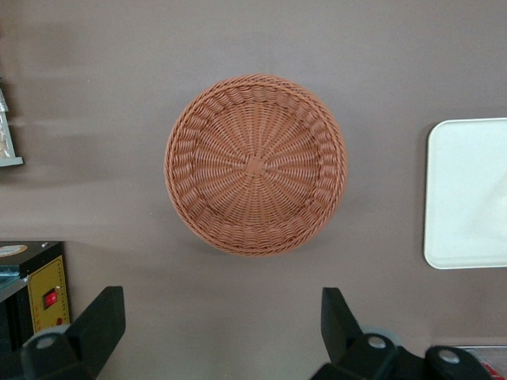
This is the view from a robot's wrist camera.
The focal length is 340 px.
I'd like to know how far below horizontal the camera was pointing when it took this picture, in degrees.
Approx. 80°
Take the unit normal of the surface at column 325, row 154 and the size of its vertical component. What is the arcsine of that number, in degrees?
Approx. 35°
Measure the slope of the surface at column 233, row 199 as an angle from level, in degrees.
Approx. 2°
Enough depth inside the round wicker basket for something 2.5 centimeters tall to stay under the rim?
Yes
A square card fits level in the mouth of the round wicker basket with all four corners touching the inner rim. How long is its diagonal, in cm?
Approx. 27.2 centimeters
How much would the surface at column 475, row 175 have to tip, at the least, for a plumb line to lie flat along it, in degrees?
Approx. 90°
